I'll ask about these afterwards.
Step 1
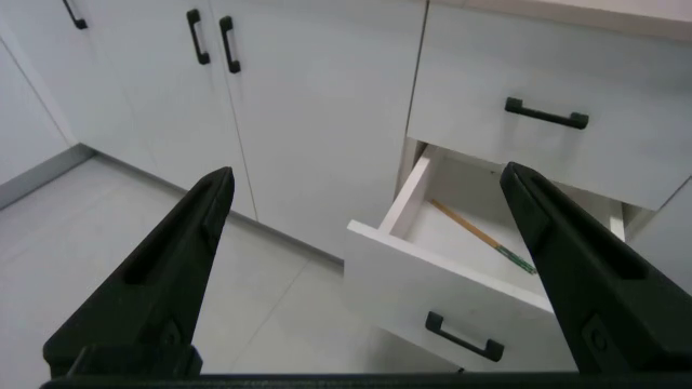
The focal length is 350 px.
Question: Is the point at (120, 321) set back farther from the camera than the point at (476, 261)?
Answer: No.

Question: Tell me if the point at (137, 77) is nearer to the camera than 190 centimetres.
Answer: Yes.

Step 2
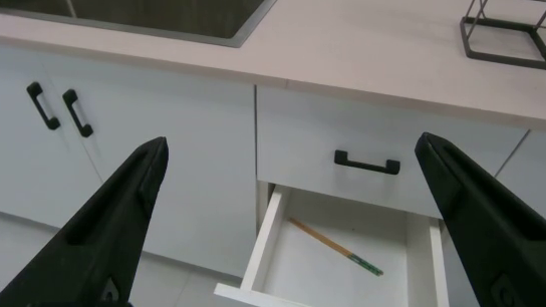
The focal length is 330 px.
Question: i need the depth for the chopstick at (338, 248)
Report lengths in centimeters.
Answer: 71.5 centimetres.

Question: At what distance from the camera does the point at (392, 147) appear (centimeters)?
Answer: 50.5 centimetres.

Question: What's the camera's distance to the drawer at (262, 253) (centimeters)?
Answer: 56.3 centimetres.

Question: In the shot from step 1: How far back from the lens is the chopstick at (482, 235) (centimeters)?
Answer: 67.4 centimetres.

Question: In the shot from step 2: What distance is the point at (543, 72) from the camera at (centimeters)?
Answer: 49.4 centimetres.

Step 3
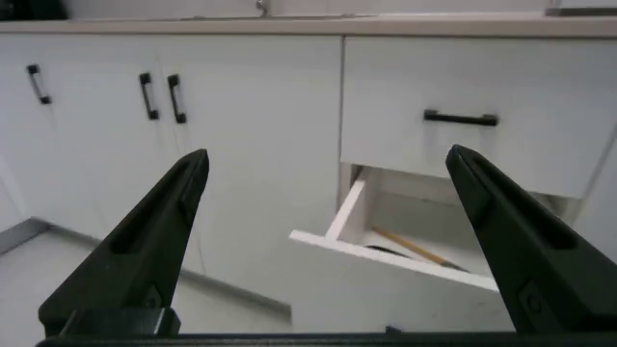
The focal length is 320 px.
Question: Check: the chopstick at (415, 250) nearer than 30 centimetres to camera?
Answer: No.

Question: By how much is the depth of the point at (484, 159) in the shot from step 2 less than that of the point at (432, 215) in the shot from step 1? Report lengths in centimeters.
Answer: 22.7 centimetres.

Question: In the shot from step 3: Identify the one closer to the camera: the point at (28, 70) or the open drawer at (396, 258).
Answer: The open drawer at (396, 258).

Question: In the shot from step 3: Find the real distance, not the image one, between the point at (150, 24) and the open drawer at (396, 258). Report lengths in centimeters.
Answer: 61.3 centimetres.

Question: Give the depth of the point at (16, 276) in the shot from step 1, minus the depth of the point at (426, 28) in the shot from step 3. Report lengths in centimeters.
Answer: 51.7 centimetres.

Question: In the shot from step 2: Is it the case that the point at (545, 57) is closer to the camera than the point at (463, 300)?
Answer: Yes.

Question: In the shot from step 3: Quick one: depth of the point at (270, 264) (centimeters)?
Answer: 75.8 centimetres.

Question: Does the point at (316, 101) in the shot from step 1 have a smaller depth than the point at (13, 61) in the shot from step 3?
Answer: Yes.

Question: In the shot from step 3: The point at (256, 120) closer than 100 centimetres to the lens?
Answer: Yes.

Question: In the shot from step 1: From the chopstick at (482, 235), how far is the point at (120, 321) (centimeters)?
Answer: 67.9 centimetres.

